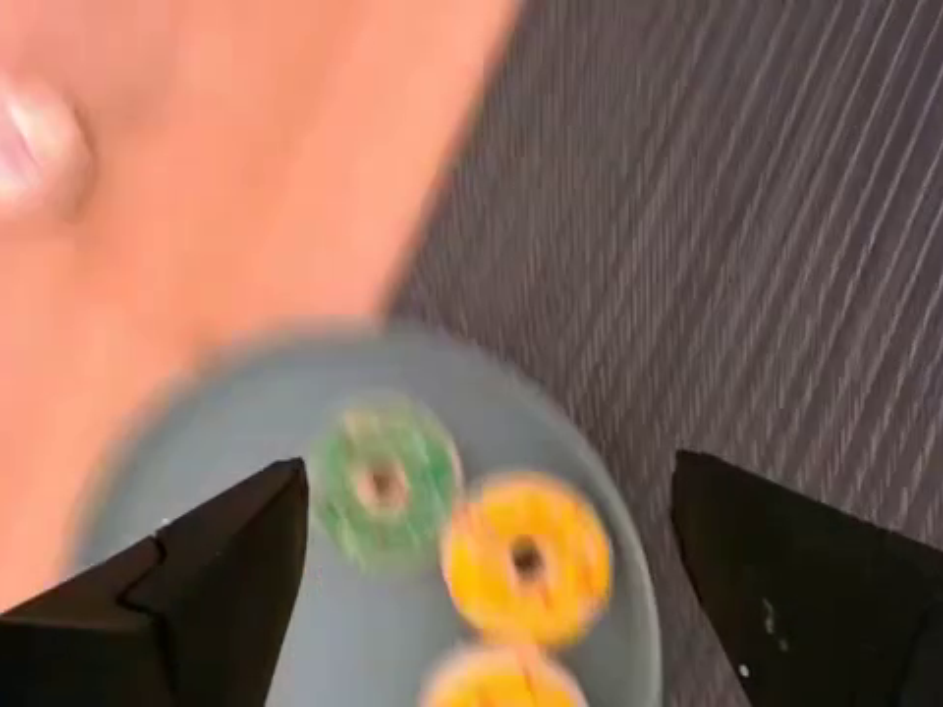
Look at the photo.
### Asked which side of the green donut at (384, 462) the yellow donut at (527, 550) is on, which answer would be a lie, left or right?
left

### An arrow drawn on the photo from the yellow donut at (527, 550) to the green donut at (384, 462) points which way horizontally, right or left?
left

